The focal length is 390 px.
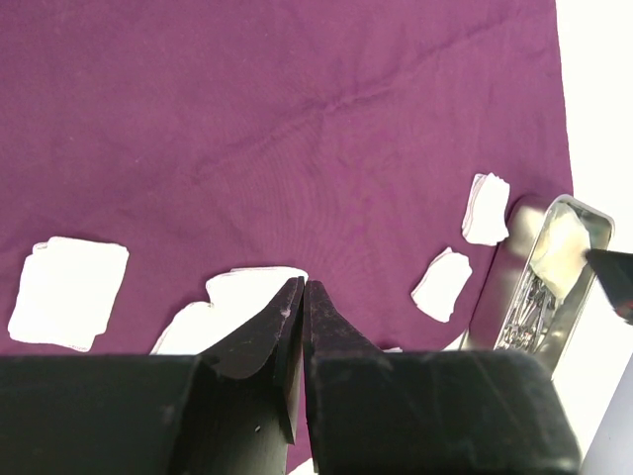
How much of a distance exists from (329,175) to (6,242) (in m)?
0.23

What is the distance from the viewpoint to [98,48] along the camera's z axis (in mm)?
238

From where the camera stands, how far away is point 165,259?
0.29 metres

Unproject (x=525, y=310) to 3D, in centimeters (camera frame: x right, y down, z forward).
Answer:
(27.1, 8.8, 50.4)

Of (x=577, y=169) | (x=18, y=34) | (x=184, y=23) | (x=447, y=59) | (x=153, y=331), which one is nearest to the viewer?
(x=18, y=34)

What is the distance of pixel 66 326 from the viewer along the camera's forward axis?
25.9 cm

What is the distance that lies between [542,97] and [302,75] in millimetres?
294

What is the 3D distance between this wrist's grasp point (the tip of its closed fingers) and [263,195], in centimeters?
17.3

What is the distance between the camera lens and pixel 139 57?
0.25 m

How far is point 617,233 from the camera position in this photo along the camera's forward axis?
1.883 ft

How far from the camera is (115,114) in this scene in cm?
25.1

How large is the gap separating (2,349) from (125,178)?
137 mm

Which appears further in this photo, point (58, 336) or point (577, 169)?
point (577, 169)

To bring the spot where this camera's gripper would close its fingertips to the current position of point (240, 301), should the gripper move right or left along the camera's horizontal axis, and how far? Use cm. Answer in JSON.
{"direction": "left", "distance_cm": 5.7}

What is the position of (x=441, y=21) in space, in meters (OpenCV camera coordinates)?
(0.111, -0.200, 0.346)

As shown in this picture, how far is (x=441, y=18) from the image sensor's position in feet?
1.13

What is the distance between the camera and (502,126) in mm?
411

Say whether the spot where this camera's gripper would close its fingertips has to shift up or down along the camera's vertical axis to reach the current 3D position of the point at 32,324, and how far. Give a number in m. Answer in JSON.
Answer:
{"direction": "down", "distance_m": 0.037}

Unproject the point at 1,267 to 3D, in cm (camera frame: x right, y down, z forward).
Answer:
(-20.0, 1.5, 24.1)

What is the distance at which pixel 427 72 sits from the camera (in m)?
0.35

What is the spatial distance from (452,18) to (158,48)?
0.852 feet

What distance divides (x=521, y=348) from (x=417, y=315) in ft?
0.67

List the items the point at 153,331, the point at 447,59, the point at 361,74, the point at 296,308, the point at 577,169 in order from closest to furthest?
the point at 296,308 → the point at 153,331 → the point at 361,74 → the point at 447,59 → the point at 577,169

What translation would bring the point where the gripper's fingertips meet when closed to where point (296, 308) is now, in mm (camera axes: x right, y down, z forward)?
(-1, 2, -40)

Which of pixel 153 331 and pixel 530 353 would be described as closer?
pixel 153 331

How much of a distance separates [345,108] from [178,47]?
13.5 centimetres

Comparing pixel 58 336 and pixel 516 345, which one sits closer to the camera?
pixel 58 336
